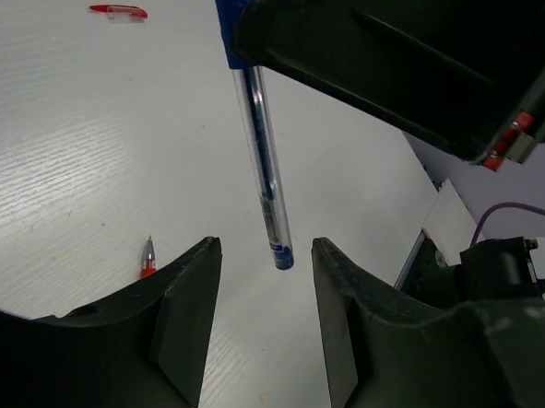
Which of point (464, 176) and point (105, 171) is the camera farther from? -> point (464, 176)
Which of point (183, 298) and point (124, 279) is the camera farther from? -> point (124, 279)
Which of point (358, 8) and point (325, 97) is the camera farther from? -> point (325, 97)
what depth is point (69, 10) at
I need it in m. Digits only. -> 0.295
